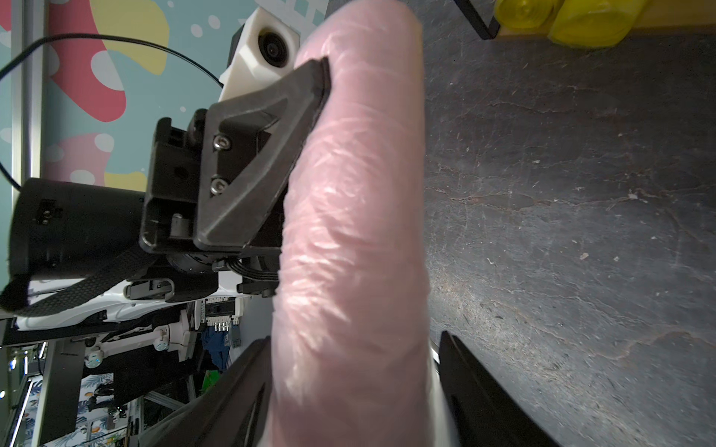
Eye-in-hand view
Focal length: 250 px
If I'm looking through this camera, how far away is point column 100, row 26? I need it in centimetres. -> approx. 40.4 cm
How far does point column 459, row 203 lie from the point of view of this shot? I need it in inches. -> approx. 11.8 in
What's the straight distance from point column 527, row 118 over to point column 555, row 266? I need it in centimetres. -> approx. 13.9 cm
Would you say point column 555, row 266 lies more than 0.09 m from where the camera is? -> yes
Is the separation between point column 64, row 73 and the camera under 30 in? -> yes
